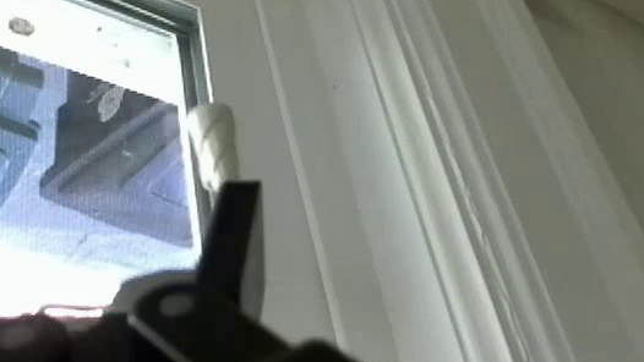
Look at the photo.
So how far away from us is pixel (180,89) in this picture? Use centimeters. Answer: 36.7 centimeters.
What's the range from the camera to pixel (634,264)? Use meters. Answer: 0.346 meters.
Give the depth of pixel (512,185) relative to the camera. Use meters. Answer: 0.337 meters.
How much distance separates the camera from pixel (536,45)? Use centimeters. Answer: 42.2 centimeters.
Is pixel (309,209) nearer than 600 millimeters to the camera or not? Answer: Yes.
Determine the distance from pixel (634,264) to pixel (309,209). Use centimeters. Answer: 12.7 centimeters.
